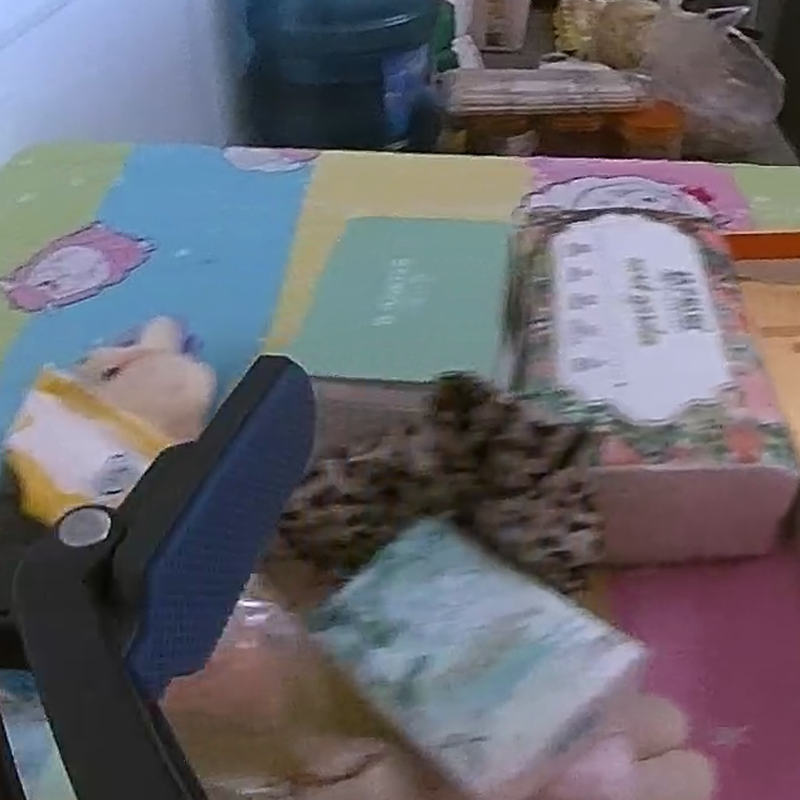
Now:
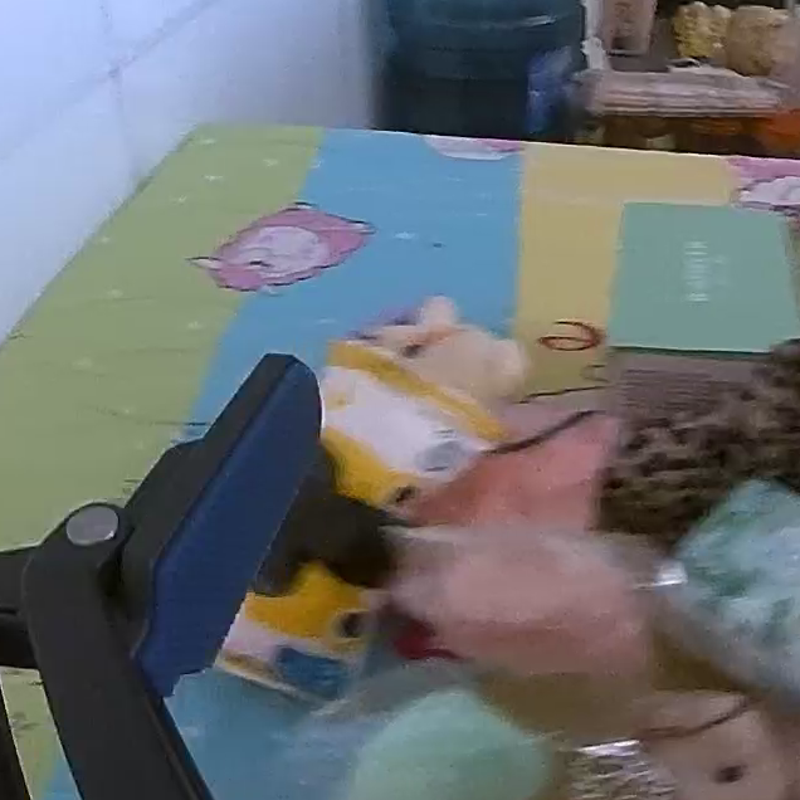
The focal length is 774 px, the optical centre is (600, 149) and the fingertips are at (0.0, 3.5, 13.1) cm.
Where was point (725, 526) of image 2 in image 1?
[379, 569]
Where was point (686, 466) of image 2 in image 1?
[354, 501]
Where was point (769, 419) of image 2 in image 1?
[427, 457]
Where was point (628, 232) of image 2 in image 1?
[339, 250]
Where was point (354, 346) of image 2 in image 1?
[48, 371]
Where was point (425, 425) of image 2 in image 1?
[102, 449]
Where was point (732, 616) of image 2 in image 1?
[372, 668]
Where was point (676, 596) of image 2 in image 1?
[325, 640]
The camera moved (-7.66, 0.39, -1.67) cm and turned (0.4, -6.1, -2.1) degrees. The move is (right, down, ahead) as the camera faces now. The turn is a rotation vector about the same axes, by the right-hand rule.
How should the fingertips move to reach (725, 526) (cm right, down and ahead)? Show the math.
Same point in image 1: (379, 569)
Lens distortion: too large to triangulate
Depth ~ 19.4 cm
Right of the camera ~ 3.5 cm
Down from the camera ~ 10.4 cm
Offset = (right, down, depth) - fingertips = (3.5, 10.4, 19.4) - (0.0, 3.5, 13.1) = (3.5, 6.9, 6.3) cm
Is that point where the fingertips would close? no
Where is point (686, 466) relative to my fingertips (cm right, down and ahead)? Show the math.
Same point in image 1: (354, 501)
Lens distortion: too large to triangulate
Depth ~ 21.4 cm
Right of the camera ~ 2.5 cm
Down from the camera ~ 9.3 cm
Offset = (right, down, depth) - fingertips = (2.5, 9.3, 21.4) - (0.0, 3.5, 13.1) = (2.5, 5.8, 8.3) cm
Is that point where the fingertips would close? no
